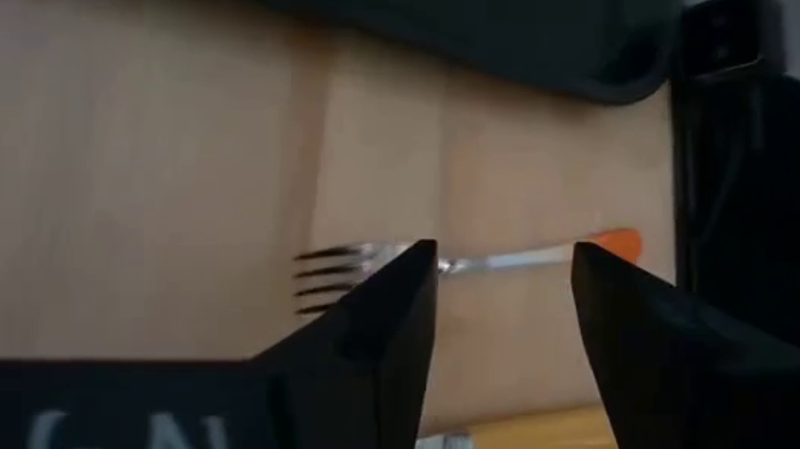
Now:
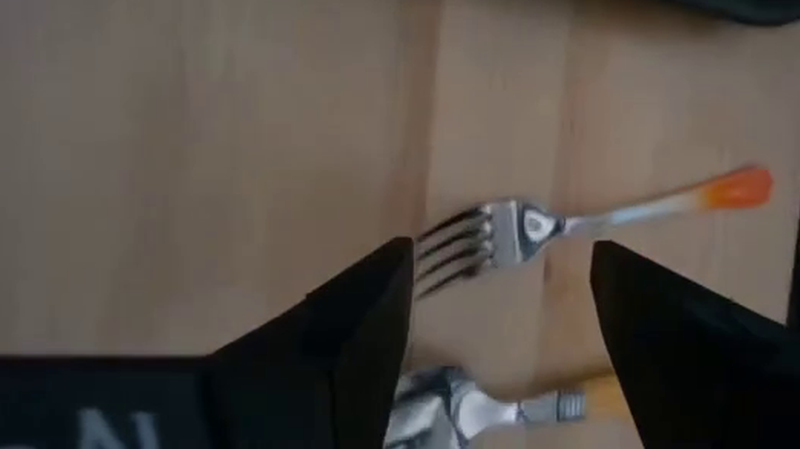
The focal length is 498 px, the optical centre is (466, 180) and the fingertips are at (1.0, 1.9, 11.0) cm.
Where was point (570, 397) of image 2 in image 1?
[457, 440]
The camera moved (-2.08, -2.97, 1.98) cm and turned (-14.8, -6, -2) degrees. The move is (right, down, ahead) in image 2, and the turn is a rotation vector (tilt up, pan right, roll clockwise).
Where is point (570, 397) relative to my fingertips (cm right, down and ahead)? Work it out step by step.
In image 1: (457, 440)
Lens distortion: small
With the camera's turn undone = (457, 440) rotated by (14.8, 6, 2) degrees = (502, 294)
Shift in y = 294 − 397 = -103 px
Pixels from centre = 294 − 180 = 114 px
Depth = (focal length × move down − pixels from centre × move ahead) ÷ shift = (498 × (-2.97) − 114 × 1.98) ÷ (-103) = (-1479.06 − 225.72) ÷ (-103) = -1704.78 ÷ (-103) = 16.6 cm
Right of the camera = (x − centre x) × depth ÷ focal length = (570 − 466) × 16.6 ÷ 498 = 3.5 cm
Down from the camera = (y − centre y) × depth ÷ focal length = (397 − 180) × 16.6 ÷ 498 = 7.2 cm
Offset = (right, down, depth) − fingertips = (3.5, 7.2, 16.6) − (1.0, 1.9, 11.0) = (2.5, 5.3, 5.6) cm
Is that point where the fingertips would close? no
